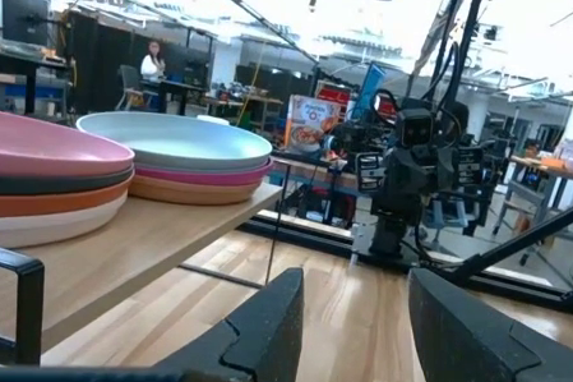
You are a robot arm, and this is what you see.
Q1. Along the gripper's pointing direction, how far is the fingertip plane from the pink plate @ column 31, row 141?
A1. 25 cm

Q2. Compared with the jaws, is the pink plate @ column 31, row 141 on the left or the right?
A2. left

